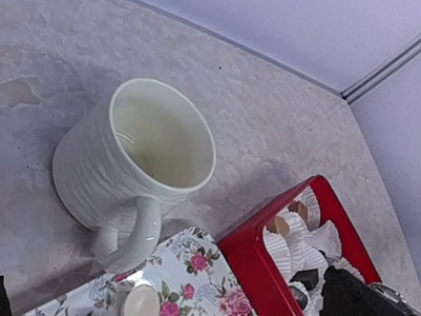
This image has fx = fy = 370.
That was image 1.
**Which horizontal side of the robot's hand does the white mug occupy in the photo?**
left

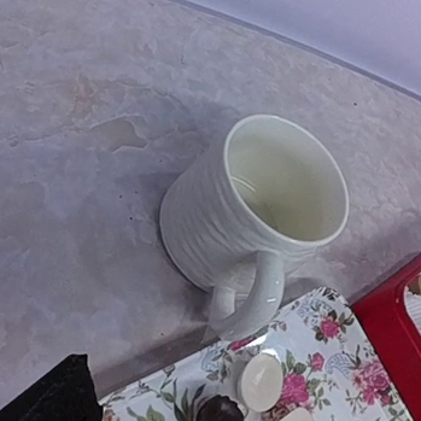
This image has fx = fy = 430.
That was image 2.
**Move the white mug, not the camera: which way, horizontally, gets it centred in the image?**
left

